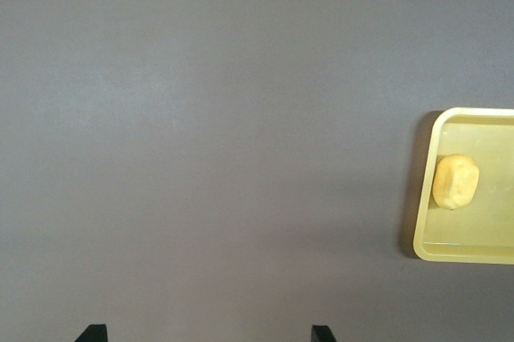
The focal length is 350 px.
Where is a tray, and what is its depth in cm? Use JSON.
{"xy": [473, 233], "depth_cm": 60.2}
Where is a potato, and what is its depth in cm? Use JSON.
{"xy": [455, 182], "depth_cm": 54.9}
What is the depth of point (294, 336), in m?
0.66
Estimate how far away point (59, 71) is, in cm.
56.9
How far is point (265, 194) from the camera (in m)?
0.60
